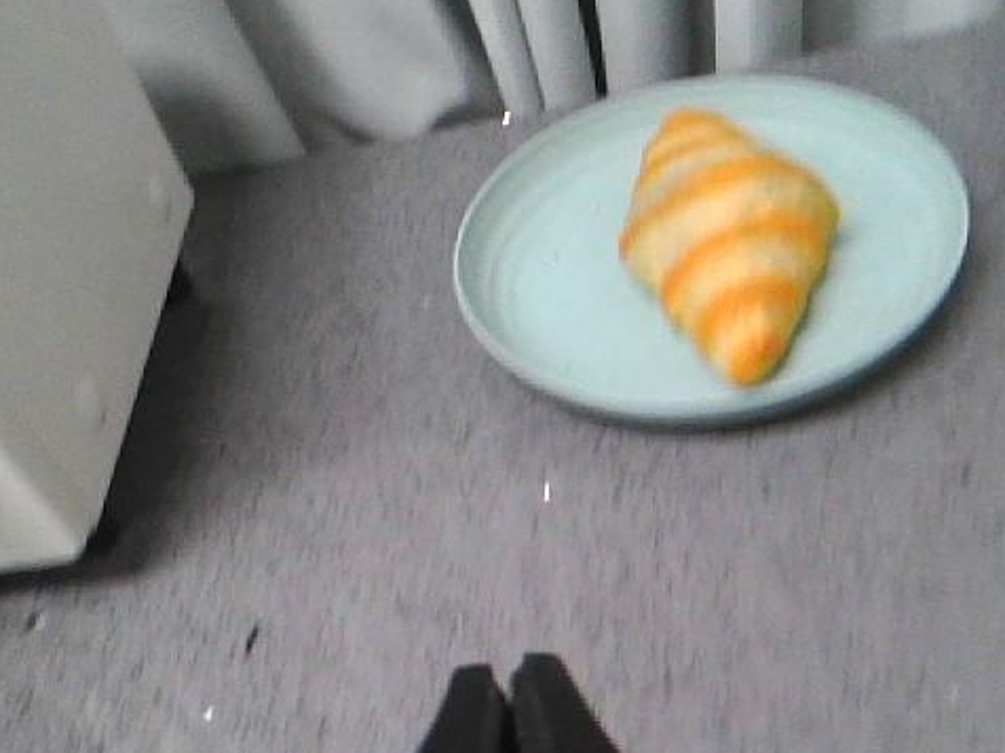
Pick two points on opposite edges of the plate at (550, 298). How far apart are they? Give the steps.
Physical size ≈ 19.6 cm
Edges: (454, 249), (963, 249)
Apparent size = 963 - 454 = 509 px
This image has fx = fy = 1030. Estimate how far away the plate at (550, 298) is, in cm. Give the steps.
Distance from the camera = focal length * physical size / apparent size = 1030 * 19.6 / 509 = 39.7 cm
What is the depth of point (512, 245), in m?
0.455
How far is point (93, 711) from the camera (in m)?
0.349
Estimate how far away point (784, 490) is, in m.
0.354
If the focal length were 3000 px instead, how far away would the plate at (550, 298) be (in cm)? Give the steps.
Distance from the camera = focal length * physical size / apparent size = 3000 * 19.6 / 509 = 115.5 cm
